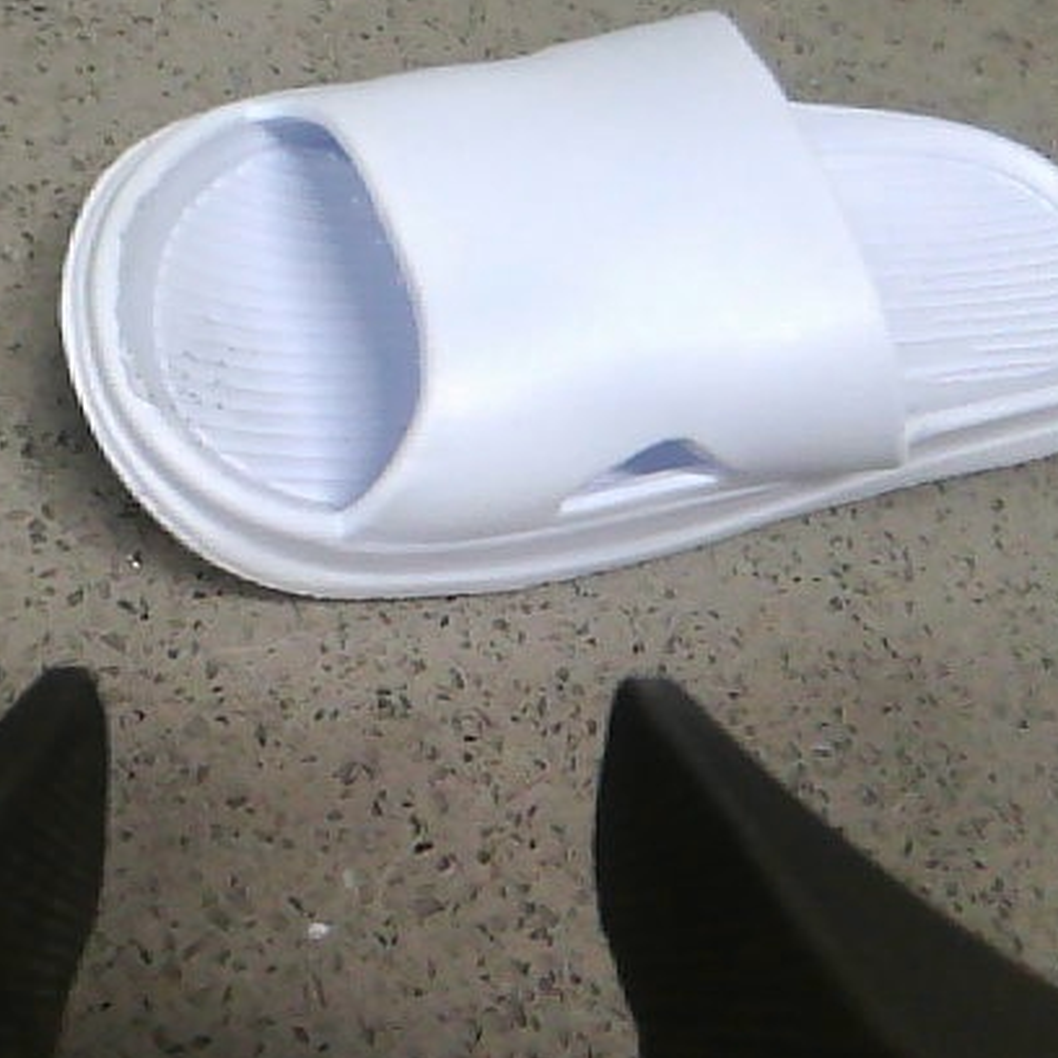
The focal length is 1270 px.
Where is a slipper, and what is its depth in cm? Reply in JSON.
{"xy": [587, 307], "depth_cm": 19.8}
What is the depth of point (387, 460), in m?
0.193
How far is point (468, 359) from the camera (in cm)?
19.1
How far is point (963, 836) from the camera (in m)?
0.236
